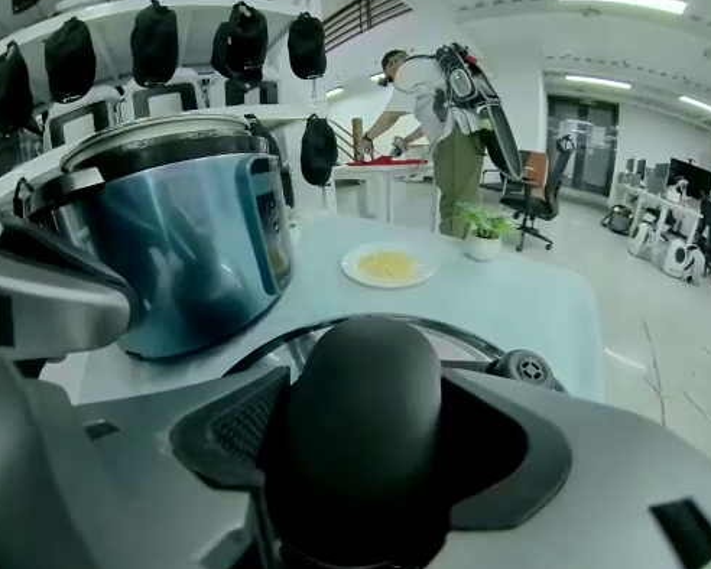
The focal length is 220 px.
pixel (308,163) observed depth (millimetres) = 709
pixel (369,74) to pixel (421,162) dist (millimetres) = 4064
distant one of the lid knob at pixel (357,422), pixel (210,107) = pixel (210,107)
